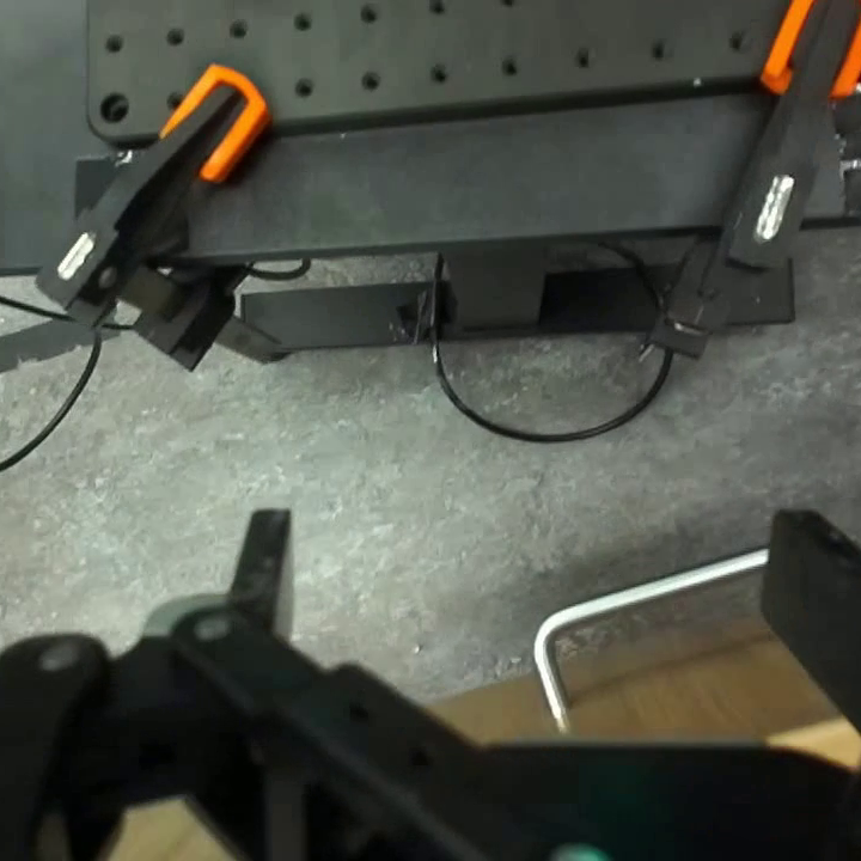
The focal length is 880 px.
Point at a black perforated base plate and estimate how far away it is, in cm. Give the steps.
Location: (362, 63)
Endpoints: (90, 71), (758, 71)
Size in pixels = 758 - 90 = 668 px
True size ≈ 23.9 cm
Depth = focal length × true size / size in pixels = 880 × 23.9 / 668 = 31.5 cm
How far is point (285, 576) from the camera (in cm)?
13.9
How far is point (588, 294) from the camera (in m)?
0.994
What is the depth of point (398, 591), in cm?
106.8
